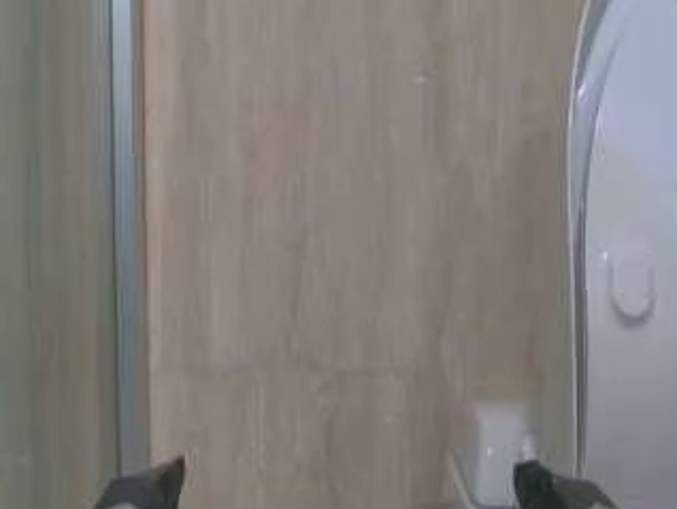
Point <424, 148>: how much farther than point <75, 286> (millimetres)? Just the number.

123

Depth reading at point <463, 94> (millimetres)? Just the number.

833

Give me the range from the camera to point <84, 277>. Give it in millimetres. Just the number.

726

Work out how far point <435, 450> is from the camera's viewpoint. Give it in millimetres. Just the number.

823

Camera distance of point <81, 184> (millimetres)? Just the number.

730

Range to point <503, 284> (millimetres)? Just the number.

836

